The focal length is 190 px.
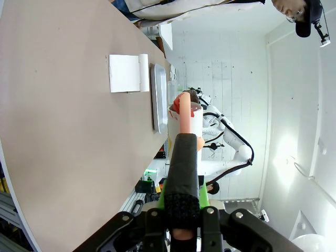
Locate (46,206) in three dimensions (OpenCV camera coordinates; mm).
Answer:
(-191, 122, 239)

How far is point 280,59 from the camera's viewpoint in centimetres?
277.2

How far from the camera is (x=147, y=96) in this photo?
0.848 metres

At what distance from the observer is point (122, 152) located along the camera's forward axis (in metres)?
0.560

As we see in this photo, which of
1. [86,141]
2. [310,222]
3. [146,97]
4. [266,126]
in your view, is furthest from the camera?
[266,126]

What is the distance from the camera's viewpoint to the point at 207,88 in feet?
12.288

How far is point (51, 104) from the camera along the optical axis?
0.269 m

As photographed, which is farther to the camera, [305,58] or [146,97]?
[305,58]

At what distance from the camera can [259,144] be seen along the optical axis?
3.696 m

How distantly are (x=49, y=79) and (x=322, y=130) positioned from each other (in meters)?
2.548

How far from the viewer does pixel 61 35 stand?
0.897ft

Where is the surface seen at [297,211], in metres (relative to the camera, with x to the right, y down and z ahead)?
(1.934, 1.237, 2.183)

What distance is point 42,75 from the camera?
0.795 ft

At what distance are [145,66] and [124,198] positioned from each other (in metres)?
0.399

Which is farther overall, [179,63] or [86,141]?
[179,63]

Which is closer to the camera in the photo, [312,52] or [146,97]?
[146,97]

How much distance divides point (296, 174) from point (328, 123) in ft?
3.485

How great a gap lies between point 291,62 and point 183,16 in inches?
100.22

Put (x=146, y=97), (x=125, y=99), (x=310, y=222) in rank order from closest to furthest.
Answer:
(x=125, y=99)
(x=146, y=97)
(x=310, y=222)

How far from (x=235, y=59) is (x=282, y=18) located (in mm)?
1368

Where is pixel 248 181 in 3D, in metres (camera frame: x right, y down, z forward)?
(1.810, 1.182, 3.923)

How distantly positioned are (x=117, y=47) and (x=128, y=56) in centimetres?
6.1

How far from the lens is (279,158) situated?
307.7 cm
